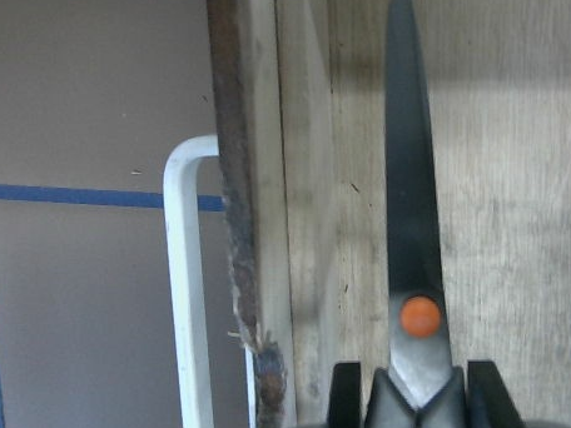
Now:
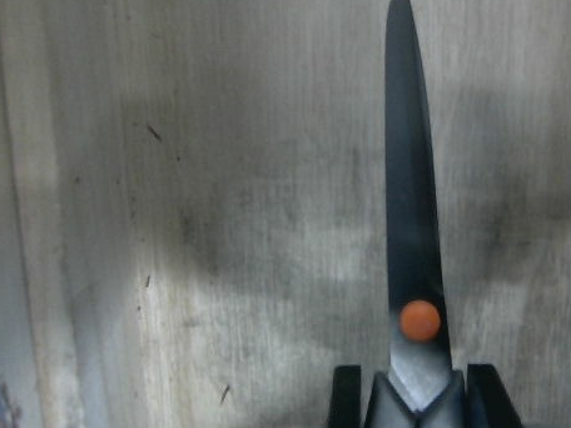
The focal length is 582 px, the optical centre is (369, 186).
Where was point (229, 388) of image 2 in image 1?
hidden
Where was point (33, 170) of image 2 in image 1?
[297, 221]
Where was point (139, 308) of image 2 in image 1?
[340, 306]
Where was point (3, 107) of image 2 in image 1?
[283, 183]
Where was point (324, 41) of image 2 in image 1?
[475, 126]
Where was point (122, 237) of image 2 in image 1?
[333, 258]
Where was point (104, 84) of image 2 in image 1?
[327, 158]
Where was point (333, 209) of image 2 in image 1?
[478, 241]
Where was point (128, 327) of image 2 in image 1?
[335, 319]
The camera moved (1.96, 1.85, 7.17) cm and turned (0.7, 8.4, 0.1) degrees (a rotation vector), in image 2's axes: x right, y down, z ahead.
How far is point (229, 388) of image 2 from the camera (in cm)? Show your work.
Same point in image 1: hidden, so can't triangulate
Estimated depth ≈ 17.9 cm
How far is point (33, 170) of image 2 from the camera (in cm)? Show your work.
Same point in image 1: (297, 221)
Lens distortion: small
Without the rotation = (297, 221) rotated by (-0.7, -8.4, -0.1) degrees = (208, 230)
Shift in x = 208 - 33 = 175 px
Pixels from centre = 208 - 369 = -161 px
Depth = (focal length · move right - pixels from centre · move ahead) / shift = (582 · 1.96 - (-161) · 7.17) / 175 = (1140.72 - (-1154.37)) / 175 = 2295.09 / 175 = 13.1 cm
